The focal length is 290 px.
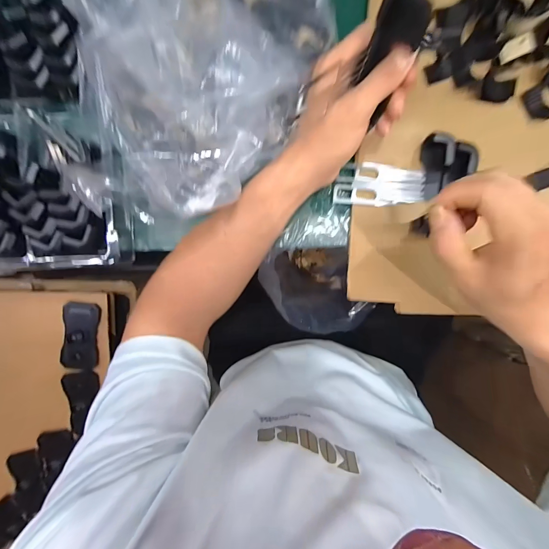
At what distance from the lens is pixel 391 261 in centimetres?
32.7

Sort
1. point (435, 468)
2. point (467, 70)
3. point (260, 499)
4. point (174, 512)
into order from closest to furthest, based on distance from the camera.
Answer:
1. point (174, 512)
2. point (260, 499)
3. point (435, 468)
4. point (467, 70)

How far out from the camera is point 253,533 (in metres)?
0.185

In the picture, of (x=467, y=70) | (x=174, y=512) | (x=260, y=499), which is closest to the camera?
(x=174, y=512)

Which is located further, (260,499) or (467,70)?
(467,70)

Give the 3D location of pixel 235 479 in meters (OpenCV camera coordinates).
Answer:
(-0.029, 0.150, 0.209)

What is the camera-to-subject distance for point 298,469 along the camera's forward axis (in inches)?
9.13

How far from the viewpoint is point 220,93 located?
22.7cm

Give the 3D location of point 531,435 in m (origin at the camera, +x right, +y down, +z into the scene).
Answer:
(0.410, 0.258, 0.457)

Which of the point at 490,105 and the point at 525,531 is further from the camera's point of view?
the point at 490,105

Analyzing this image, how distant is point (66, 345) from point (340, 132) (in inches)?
19.66

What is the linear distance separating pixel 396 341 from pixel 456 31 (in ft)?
1.426

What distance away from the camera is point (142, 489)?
180mm

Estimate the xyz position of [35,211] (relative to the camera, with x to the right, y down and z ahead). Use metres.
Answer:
(-0.258, -0.068, 0.309)

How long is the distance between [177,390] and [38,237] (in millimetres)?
242

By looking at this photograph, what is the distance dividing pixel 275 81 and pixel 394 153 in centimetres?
16.2

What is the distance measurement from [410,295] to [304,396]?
17.7 centimetres

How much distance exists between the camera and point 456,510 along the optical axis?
0.228m

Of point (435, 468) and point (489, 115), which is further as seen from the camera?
point (489, 115)

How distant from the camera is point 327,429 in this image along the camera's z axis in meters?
0.288

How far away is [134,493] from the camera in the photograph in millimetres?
178

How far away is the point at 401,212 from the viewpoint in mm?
245

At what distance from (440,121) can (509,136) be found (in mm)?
76
